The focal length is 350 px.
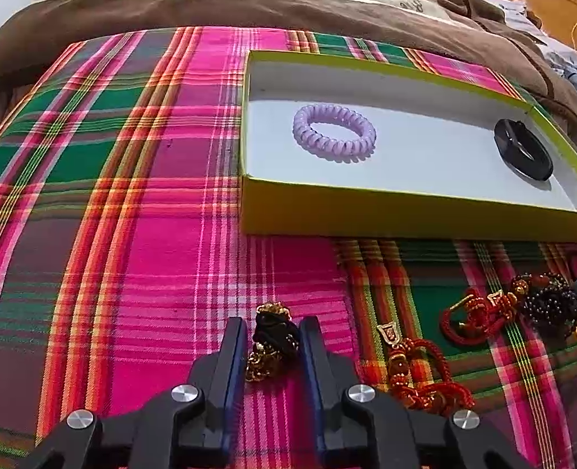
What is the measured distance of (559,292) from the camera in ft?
0.46

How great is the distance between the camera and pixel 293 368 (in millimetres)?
123

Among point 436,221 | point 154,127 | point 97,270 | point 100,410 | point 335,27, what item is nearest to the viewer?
point 100,410

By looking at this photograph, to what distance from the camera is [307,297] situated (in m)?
0.14

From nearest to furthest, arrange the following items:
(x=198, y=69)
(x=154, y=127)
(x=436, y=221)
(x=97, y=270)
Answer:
(x=97, y=270) → (x=436, y=221) → (x=154, y=127) → (x=198, y=69)

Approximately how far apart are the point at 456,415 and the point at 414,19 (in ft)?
3.11

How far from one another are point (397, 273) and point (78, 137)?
0.21 meters

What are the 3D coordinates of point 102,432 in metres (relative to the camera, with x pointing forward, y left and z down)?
(0.064, 0.044, 0.048)

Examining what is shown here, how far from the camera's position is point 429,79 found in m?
0.25

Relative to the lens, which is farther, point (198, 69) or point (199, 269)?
point (198, 69)

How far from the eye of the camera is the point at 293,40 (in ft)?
1.09

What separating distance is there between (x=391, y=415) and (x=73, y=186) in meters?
0.19

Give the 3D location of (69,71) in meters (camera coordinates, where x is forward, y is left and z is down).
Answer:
(0.250, 0.204, -0.155)

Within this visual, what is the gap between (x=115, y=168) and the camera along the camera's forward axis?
179mm

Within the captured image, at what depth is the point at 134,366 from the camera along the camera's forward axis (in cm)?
11.4

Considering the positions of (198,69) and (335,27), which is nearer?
(198,69)

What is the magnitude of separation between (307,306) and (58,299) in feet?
0.36

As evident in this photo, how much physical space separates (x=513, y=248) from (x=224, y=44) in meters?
0.32

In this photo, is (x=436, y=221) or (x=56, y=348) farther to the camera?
(x=436, y=221)

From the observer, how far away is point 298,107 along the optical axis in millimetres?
237

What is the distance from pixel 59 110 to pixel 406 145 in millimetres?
261

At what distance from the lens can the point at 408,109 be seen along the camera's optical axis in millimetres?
259

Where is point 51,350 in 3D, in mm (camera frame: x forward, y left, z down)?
(110, 96, 47)
